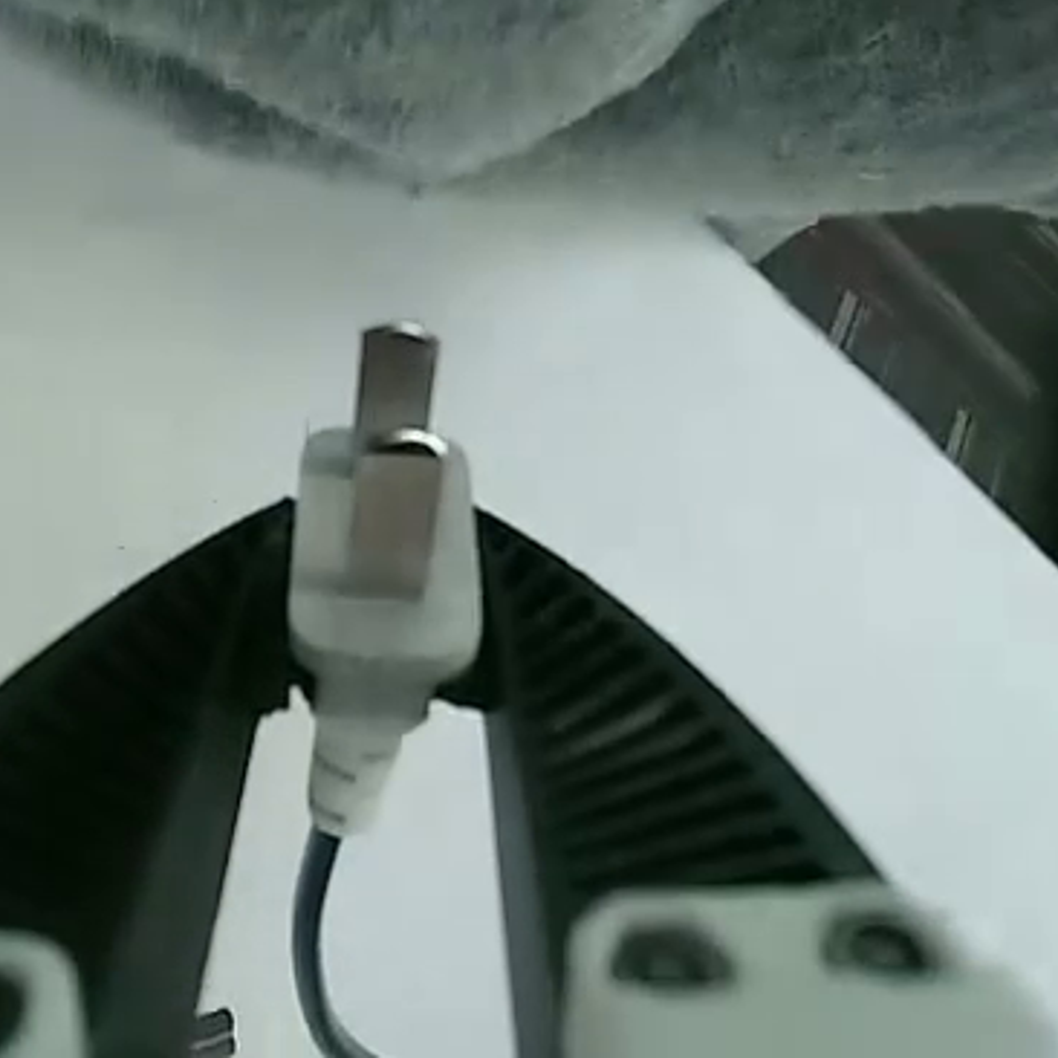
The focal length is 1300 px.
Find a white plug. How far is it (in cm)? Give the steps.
Location: (385, 617)
Edges: (293, 581), (478, 581)
Span in the image = 478 - 293 = 185 px
True span ≈ 1.7 cm
Distance from the camera = focal length · true span / span in the image = 1300 · 1.7 / 185 = 11.9 cm
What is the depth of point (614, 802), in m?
0.092
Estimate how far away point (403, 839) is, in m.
0.328
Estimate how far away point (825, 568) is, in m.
0.409
